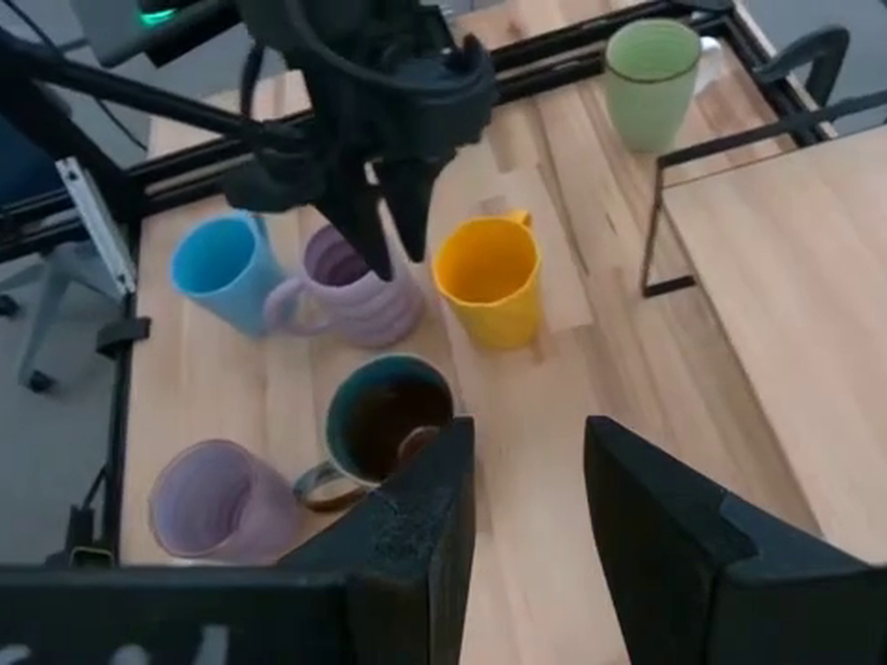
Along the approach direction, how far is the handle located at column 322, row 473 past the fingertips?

Approx. 271 millimetres

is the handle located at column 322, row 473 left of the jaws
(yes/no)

Yes

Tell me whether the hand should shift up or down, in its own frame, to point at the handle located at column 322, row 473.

Down

